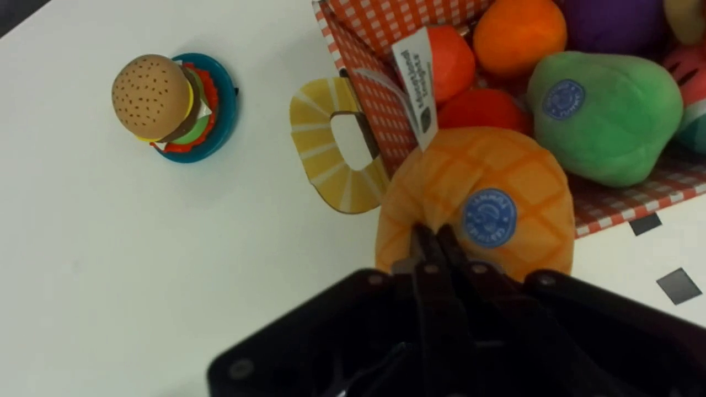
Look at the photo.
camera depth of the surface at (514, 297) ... 105 millimeters
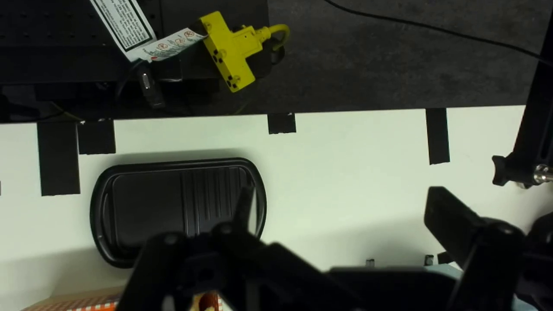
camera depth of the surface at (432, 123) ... 635 millimeters
